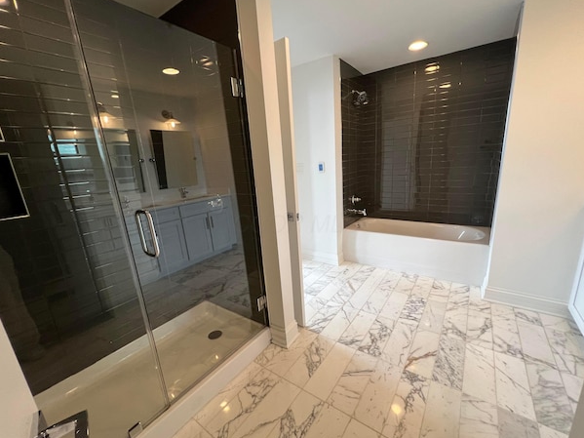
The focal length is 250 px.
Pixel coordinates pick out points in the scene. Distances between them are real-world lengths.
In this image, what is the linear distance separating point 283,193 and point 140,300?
4.45ft

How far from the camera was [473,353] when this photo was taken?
1680 mm

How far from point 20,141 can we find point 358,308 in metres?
2.68

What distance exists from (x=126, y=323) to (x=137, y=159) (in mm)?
1291

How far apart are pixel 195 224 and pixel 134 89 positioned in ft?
3.89

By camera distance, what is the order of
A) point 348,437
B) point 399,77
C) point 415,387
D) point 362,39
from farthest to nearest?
point 399,77, point 362,39, point 415,387, point 348,437

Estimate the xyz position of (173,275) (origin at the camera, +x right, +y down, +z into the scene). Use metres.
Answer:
(-1.03, 0.50, 2.17)

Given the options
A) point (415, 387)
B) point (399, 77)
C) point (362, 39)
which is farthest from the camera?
point (399, 77)

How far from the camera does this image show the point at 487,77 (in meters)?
2.71

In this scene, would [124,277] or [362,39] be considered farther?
[362,39]

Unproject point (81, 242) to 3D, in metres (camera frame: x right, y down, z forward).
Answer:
(-1.46, 0.17, 1.75)

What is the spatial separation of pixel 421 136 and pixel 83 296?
12.4 feet

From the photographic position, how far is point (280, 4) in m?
1.86

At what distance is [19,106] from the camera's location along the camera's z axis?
1.51m

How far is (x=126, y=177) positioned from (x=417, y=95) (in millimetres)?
3310

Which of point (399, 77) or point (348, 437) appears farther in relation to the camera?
point (399, 77)

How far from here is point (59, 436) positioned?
42 cm

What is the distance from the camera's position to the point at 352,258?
3.29m

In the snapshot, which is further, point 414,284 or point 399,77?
point 399,77

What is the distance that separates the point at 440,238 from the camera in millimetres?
3130

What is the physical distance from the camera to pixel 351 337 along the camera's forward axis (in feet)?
6.30

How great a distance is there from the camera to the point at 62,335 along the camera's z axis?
1629 mm

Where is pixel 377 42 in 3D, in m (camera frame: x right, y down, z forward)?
(0.86, -1.75, 2.49)
